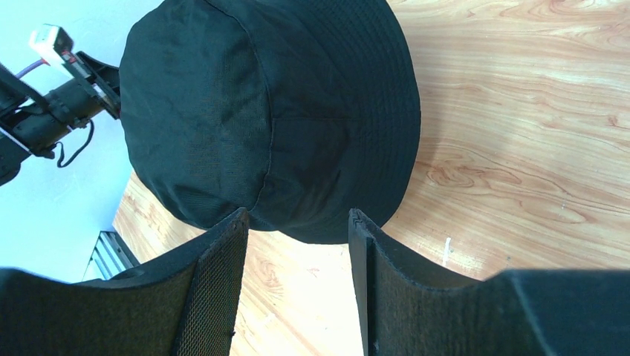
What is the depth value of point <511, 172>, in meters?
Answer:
0.282
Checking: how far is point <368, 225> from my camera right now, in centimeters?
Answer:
11.9
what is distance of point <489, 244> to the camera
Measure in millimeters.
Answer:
280
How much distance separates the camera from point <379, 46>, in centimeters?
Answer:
24.4
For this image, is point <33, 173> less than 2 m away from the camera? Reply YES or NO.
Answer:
YES
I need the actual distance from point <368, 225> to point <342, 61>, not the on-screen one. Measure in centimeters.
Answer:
15.1
